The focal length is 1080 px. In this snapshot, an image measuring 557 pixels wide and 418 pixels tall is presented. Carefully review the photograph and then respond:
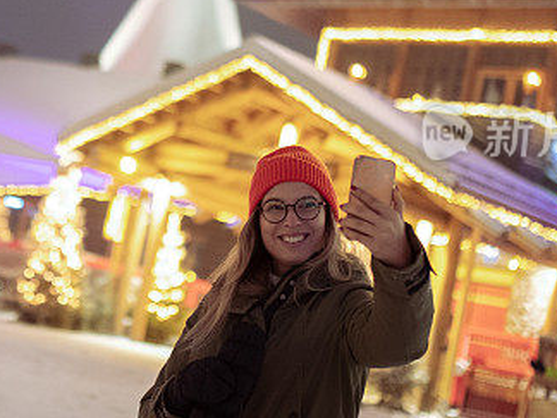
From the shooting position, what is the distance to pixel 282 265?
8.99 feet

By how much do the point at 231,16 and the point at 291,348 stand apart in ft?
125

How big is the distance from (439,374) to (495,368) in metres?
3.59

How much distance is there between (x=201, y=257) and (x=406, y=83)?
7.97 metres

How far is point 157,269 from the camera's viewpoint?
59.7 ft

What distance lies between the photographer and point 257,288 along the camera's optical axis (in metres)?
2.75

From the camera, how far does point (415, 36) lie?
24.4 meters

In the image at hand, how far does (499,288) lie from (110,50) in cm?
1920

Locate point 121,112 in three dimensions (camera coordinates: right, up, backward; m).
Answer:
(-2.31, 1.42, -15.72)

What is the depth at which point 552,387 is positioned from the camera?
18685mm

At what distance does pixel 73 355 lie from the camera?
13.5 meters

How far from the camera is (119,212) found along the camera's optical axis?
21495 millimetres

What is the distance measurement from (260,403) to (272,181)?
552 millimetres

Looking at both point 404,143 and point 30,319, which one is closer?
point 404,143

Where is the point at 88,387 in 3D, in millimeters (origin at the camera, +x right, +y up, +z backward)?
(-1859, -1754, -10527)

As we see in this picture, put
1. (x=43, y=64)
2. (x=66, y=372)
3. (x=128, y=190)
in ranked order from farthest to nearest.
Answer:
1. (x=43, y=64)
2. (x=128, y=190)
3. (x=66, y=372)

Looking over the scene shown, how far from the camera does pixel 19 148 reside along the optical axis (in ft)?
90.4

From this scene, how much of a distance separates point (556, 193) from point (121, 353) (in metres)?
9.69

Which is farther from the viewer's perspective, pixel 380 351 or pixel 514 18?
pixel 514 18

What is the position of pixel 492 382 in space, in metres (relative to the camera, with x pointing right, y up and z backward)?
(3.42, -2.80, -18.51)

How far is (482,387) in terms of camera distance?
18.5 meters

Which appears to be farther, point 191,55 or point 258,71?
point 191,55

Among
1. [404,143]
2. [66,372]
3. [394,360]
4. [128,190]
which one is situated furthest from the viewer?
[128,190]
